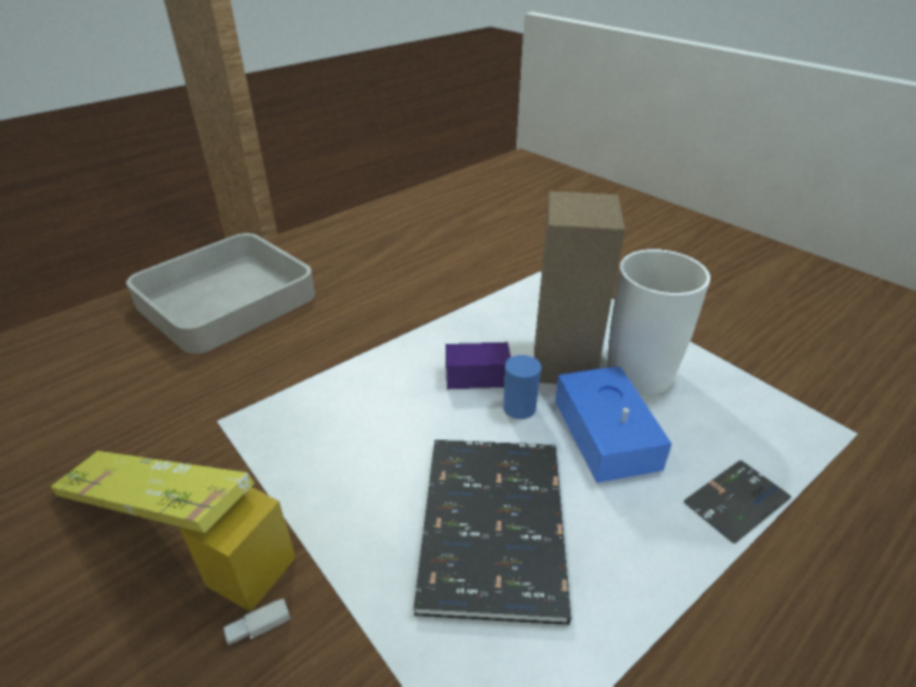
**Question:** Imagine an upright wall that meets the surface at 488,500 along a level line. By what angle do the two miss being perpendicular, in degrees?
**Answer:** 0

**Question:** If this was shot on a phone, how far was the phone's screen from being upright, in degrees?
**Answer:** 38

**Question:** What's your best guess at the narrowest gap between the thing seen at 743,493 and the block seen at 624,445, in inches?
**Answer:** 1.3

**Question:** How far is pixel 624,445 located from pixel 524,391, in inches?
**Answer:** 4.3

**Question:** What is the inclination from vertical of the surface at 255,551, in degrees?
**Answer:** 0

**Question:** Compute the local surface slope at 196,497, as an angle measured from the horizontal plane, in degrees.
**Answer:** 22

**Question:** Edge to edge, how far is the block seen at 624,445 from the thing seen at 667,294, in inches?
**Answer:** 0.3

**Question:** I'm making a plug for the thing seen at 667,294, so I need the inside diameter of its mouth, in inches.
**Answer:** 3.2

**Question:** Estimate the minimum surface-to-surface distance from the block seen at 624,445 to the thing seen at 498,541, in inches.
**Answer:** 1.0

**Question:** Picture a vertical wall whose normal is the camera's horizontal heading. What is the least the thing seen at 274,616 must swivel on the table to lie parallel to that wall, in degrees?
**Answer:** 29

